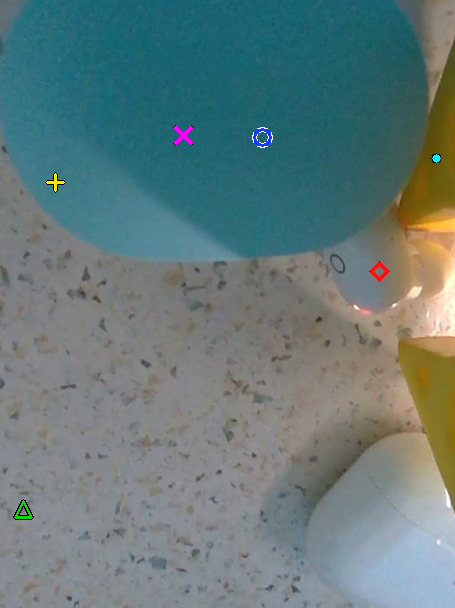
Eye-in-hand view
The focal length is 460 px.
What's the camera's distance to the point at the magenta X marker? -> 6.1 centimeters.
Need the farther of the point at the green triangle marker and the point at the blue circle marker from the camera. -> The point at the green triangle marker sits farther back.
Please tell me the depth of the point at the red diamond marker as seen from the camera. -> 8.2 centimeters from the camera.
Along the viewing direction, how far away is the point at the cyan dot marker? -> Close to 7.1 centimeters.
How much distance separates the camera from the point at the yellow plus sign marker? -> I'd estimate 6.4 centimeters.
